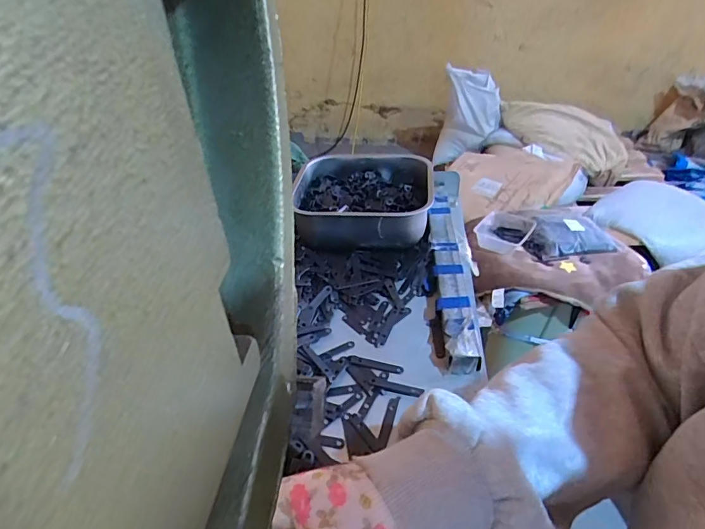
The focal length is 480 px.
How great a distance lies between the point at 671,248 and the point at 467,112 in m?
1.065

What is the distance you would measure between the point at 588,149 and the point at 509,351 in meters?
1.412

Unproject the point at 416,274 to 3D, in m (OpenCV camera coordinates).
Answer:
(0.074, 0.011, 0.556)

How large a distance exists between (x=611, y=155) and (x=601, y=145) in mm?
63

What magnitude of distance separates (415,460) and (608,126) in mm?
2346

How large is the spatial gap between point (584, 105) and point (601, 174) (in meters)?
0.591

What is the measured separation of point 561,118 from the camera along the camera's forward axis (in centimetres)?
216.2

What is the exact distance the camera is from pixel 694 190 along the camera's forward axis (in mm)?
2128

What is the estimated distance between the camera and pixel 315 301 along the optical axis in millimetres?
513

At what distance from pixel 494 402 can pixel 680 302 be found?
0.444 feet

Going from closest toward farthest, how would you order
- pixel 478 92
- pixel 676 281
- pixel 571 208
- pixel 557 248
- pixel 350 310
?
pixel 676 281 → pixel 350 310 → pixel 557 248 → pixel 571 208 → pixel 478 92

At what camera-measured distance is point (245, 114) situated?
0.159 m

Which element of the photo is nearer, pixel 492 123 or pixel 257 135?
pixel 257 135

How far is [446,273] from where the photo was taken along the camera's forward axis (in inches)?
20.65

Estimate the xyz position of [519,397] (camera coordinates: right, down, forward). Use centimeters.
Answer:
(10.5, 8.3, 29.9)

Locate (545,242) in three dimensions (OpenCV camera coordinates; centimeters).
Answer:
(44.3, -5.0, 109.6)

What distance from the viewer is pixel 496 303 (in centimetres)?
101.7

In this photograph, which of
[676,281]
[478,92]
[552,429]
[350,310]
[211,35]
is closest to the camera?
[211,35]

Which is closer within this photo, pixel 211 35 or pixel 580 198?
pixel 211 35

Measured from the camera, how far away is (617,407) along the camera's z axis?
297mm

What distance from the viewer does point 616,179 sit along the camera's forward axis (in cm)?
213.0

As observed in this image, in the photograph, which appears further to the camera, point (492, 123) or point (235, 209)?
point (492, 123)

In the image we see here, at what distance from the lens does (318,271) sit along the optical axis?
0.559 meters
